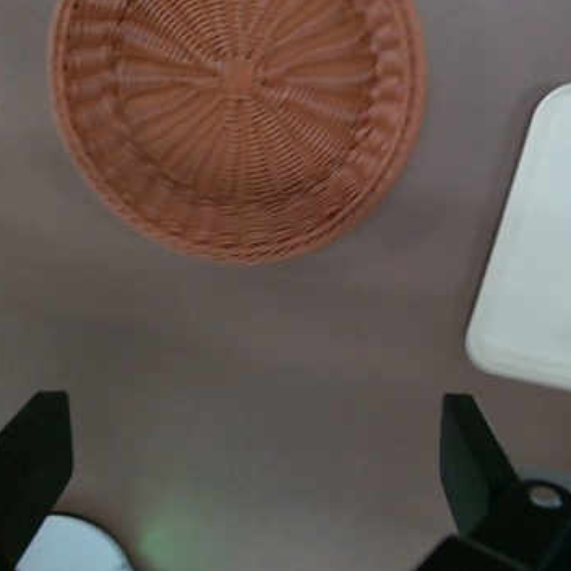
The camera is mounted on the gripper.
Question: Along the gripper's pointing direction, how far is the fingertip plane from the basket at 236,70, in centimeters? No need to be exact.
Answer: 38

Question: Camera frame question: should the TCP go up or down to point at the basket at 236,70?
Answer: up

Question: Determine if the basket at 236,70 is positioned left of the end effector. (Y/N)
Answer: Y

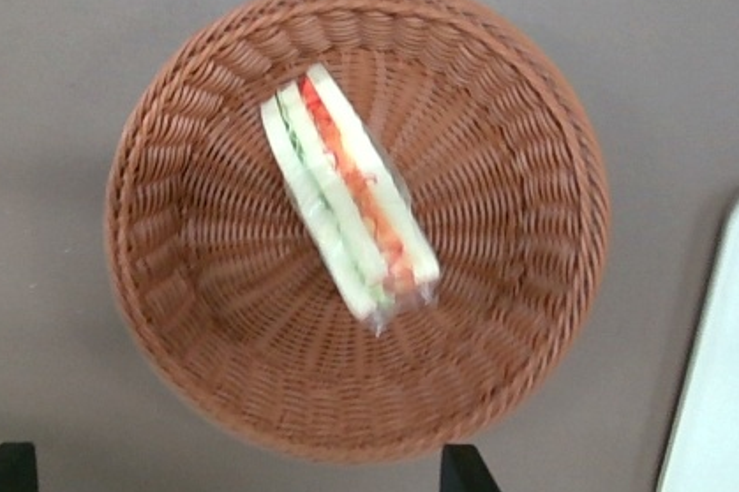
Question: Along the gripper's pointing direction, how far is the fingertip plane from the basket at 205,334, in centimeters? No need to be exact.
Answer: 29

Question: Determine if the basket is positioned left of the end effector. (Y/N)
Answer: Y

